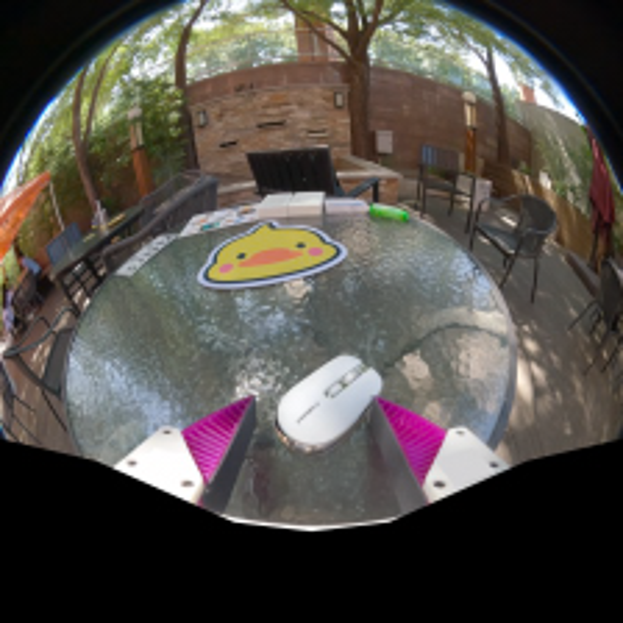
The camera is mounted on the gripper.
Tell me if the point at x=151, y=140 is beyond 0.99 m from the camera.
Yes
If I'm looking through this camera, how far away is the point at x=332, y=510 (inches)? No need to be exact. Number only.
5
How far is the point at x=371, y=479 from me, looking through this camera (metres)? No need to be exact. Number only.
0.15
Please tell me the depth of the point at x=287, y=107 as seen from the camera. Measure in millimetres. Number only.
2815
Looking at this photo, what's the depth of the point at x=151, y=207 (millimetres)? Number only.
1646
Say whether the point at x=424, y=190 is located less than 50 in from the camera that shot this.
No
